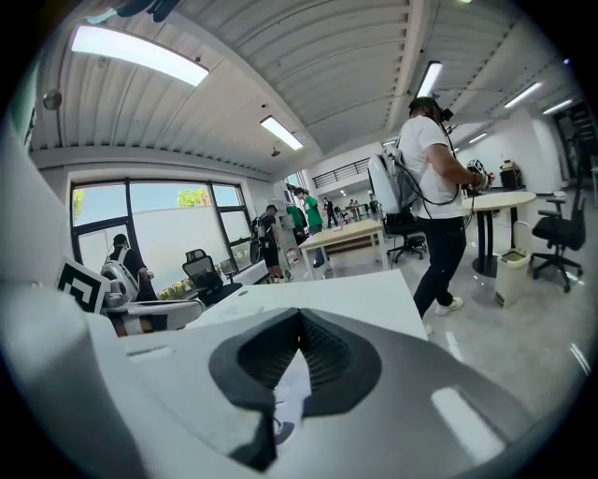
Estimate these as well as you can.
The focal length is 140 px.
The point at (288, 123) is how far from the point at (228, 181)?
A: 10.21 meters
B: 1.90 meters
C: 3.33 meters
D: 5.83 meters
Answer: B
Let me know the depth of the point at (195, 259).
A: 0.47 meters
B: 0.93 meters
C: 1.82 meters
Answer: C
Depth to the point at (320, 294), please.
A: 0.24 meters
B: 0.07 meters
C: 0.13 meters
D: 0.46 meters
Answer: D
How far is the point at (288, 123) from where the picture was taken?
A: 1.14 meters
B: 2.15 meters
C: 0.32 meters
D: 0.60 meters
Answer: B
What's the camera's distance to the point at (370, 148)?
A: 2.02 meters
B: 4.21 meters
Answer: B
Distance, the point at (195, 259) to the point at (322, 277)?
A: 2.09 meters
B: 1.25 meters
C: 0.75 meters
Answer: A
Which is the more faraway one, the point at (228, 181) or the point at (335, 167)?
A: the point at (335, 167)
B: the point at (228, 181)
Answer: A
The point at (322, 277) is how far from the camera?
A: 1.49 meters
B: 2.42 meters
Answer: B
